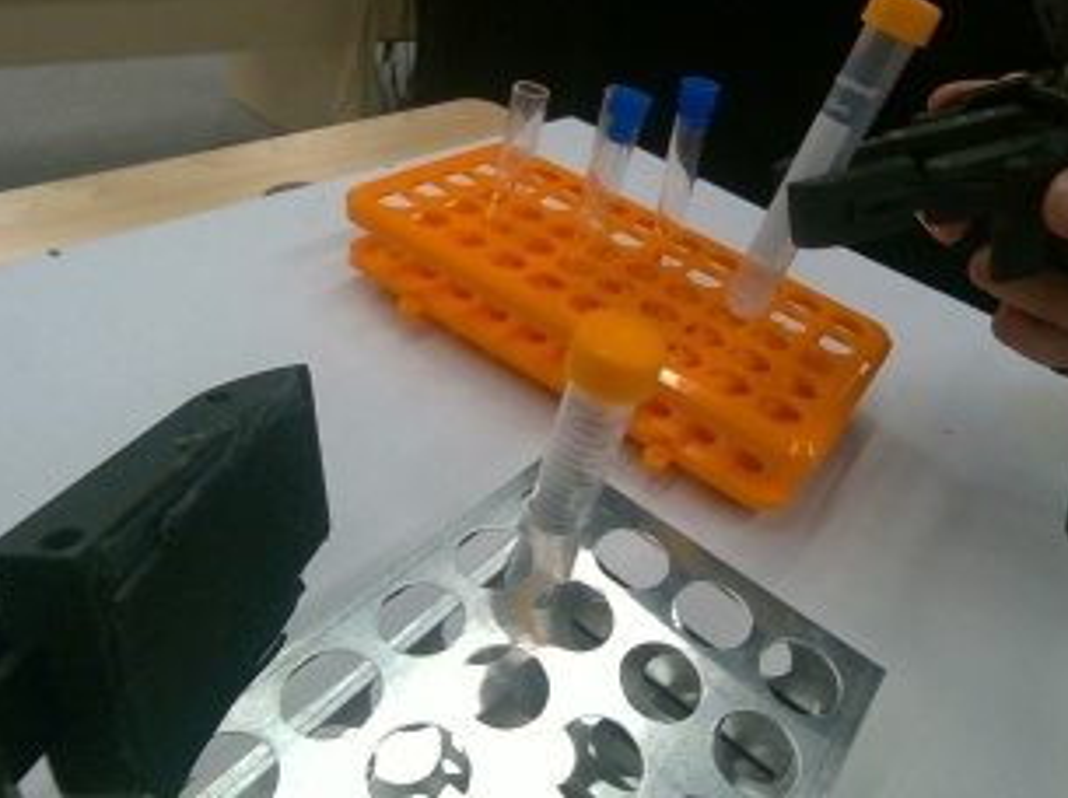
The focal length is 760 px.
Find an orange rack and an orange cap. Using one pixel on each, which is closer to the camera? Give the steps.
Orange rack: at (488, 264), depth: about 32.6 cm
Orange cap: at (618, 348), depth: about 16.1 cm
Comparison: 16.1 < 32.6
Closer to the camera: orange cap
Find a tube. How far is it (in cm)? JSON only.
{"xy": [901, 19], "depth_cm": 22.5}
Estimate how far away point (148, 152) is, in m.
1.758
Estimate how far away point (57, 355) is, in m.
0.298
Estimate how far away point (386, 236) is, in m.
0.344
